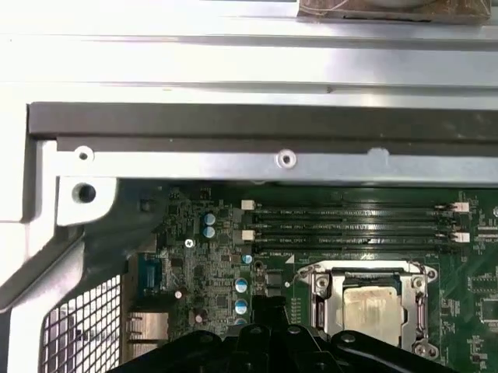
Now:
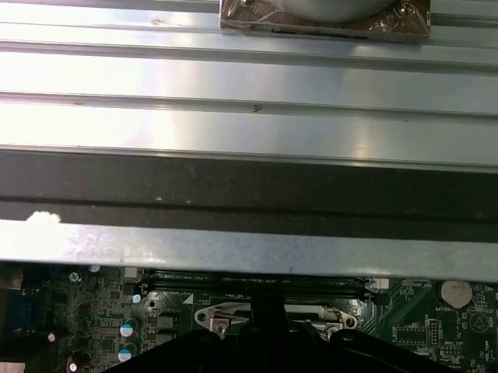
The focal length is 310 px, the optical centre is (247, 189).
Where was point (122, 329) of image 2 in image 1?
[237, 285]
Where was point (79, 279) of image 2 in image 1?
[193, 245]
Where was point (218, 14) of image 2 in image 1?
[297, 3]
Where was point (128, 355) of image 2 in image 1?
[244, 308]
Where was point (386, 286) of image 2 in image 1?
[467, 239]
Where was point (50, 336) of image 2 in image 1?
[177, 293]
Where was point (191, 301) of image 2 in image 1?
[292, 261]
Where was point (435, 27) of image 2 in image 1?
[494, 8]
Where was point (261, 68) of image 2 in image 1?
[335, 52]
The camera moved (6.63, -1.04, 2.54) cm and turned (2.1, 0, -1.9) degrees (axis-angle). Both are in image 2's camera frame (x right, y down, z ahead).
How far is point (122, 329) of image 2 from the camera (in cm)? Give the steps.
Same point in image 1: (237, 285)
Lens distortion: small
Corrected for the turn = (237, 285) rotated by (-2.1, 0, 1.9) degrees = (233, 297)
Parallax in x = 233 - 122 = 111 px
Pixels from centre = 233 - 247 = -14 px
Depth = (focal length * move right - pixels from centre * move ahead) / parallax = (310 * 6.63 - (-14) * 2.54) / 111 = (2055.3 - (-35.56)) / 111 = 2090.86 / 111 = 18.8 cm
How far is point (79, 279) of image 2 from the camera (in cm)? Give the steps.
Same point in image 1: (193, 245)
Lens distortion: small
Corrected for the turn = (193, 245) rotated by (-2.1, 0, 1.9) degrees = (191, 255)
Parallax in x = 191 - 79 = 112 px
Pixels from centre = 191 - 247 = -56 px
Depth = (focal length * move right - pixels from centre * move ahead) / parallax = (310 * 6.63 - (-56) * 2.54) / 112 = (2055.3 - (-142.24)) / 112 = 2197.54 / 112 = 19.6 cm
